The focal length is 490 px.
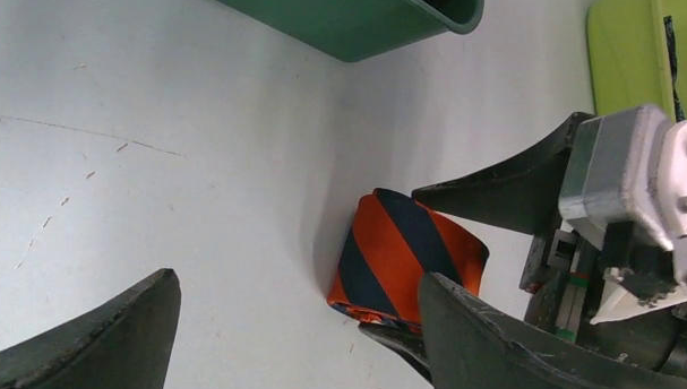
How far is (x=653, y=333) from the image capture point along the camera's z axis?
21.1 centimetres

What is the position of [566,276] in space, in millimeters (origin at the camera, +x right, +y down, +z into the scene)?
(93, 35, 209)

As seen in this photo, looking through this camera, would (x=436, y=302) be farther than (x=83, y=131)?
No

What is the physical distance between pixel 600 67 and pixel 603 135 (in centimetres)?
49.3

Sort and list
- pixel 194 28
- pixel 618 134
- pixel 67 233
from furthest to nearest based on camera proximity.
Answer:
1. pixel 194 28
2. pixel 67 233
3. pixel 618 134

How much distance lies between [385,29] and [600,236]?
0.15 m

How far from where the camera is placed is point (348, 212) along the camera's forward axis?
0.31m

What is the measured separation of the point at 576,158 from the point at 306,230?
151mm

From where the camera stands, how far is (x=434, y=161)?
1.237ft

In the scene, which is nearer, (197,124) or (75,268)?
(75,268)

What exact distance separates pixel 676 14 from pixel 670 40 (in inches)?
2.23

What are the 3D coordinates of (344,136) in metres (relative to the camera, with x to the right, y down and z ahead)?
(0.000, -0.036, 0.312)

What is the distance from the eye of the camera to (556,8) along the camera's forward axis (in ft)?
1.85

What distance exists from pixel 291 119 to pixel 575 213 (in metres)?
0.17

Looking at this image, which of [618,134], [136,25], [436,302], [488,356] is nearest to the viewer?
[488,356]

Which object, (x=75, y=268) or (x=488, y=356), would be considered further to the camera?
(x=75, y=268)

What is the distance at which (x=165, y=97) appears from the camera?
0.23 metres

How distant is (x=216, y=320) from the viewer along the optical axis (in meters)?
0.23

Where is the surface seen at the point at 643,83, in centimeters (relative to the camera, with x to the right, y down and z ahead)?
(31.9, -11.8, 55.5)

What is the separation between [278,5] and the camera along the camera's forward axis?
0.819ft

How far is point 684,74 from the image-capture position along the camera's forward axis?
72.8cm

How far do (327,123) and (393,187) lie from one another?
0.07 m

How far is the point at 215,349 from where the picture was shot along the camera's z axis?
232 mm
